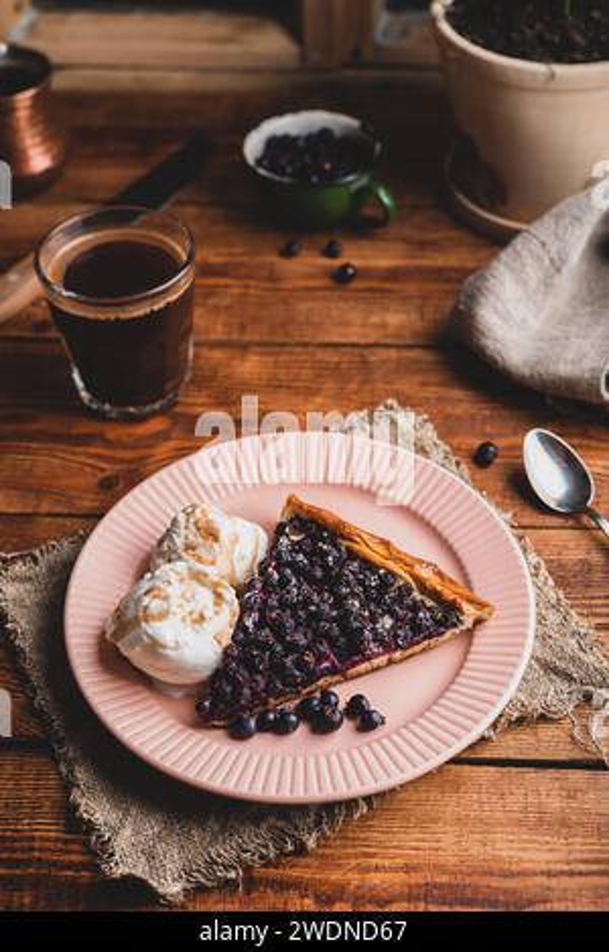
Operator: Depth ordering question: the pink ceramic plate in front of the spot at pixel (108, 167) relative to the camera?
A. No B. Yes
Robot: B. Yes
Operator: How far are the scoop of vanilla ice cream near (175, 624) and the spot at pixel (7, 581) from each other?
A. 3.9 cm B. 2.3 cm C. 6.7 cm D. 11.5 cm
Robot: D. 11.5 cm
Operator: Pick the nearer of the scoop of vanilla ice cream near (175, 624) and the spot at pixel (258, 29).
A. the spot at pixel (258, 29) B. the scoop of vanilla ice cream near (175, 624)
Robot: B. the scoop of vanilla ice cream near (175, 624)
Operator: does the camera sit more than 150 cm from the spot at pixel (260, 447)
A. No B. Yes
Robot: A. No
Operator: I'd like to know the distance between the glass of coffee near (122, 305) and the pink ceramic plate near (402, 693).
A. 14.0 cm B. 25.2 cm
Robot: B. 25.2 cm
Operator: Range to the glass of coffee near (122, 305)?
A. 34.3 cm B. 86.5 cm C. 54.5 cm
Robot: B. 86.5 cm
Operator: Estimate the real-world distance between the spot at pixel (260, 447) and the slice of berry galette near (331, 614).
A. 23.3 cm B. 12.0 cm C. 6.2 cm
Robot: B. 12.0 cm
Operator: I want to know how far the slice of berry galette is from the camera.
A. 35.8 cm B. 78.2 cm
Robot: B. 78.2 cm
